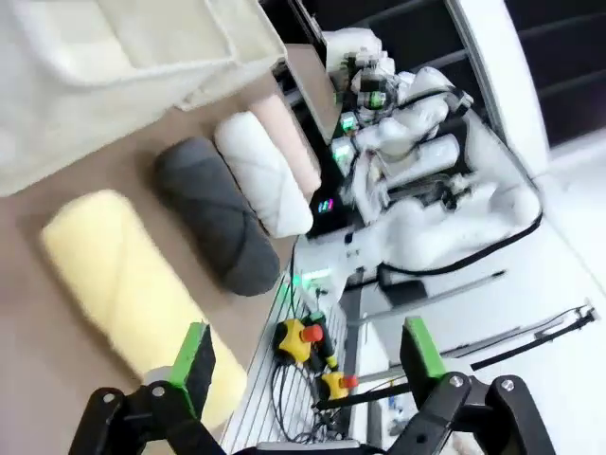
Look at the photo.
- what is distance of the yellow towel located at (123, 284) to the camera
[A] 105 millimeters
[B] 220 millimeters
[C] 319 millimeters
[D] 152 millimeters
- B
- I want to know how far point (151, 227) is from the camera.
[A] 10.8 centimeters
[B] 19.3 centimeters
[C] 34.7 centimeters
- C
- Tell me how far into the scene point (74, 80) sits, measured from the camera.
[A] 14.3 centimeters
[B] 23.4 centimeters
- A
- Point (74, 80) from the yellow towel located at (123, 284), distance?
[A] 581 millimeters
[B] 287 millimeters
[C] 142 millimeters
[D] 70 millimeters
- C
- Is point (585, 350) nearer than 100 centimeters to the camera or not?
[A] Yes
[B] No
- B
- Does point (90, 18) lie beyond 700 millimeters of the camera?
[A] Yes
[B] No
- B
